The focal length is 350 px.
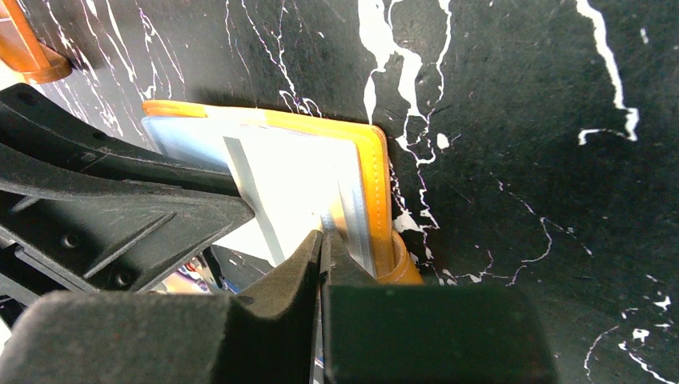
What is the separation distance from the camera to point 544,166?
3.37 inches

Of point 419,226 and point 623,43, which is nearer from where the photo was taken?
point 623,43

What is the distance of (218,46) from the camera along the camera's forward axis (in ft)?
0.49

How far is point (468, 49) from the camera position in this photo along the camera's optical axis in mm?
83

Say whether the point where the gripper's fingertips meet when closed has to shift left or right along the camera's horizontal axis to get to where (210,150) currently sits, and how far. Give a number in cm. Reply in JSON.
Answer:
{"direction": "left", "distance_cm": 5.6}

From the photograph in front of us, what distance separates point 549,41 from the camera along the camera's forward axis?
0.235 feet

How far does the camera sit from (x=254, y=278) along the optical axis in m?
0.30

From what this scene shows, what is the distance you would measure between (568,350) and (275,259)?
0.14 metres

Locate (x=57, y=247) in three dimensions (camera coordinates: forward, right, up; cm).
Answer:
(15.0, -12.4, -2.3)

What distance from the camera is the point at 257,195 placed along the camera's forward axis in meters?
0.17

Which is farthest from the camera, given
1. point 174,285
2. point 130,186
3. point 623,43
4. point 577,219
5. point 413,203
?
point 174,285

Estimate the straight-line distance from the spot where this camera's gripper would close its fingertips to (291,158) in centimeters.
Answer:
3.6

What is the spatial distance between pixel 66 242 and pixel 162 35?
0.11m

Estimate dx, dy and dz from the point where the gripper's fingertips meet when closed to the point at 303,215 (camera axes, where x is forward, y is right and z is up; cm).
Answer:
(0.9, -0.9, 0.8)

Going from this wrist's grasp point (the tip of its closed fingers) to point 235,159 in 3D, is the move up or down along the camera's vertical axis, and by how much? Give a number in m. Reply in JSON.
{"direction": "up", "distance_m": 0.035}

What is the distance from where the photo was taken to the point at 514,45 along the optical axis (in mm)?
76

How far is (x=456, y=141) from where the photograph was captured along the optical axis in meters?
0.10

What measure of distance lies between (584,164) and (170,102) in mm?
178

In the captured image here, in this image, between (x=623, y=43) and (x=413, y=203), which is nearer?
(x=623, y=43)

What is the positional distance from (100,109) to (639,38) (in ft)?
1.30

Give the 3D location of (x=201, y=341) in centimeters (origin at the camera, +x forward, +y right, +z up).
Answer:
(3.1, -1.2, -1.3)

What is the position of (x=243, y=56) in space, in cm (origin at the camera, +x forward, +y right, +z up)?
(14.2, -4.0, 5.7)

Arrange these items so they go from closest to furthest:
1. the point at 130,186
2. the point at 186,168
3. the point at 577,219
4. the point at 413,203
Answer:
the point at 577,219
the point at 413,203
the point at 130,186
the point at 186,168

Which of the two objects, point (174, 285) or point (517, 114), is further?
point (174, 285)

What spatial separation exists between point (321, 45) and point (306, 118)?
1.14 inches

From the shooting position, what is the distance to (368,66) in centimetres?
10.5

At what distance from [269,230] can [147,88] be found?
13.3cm
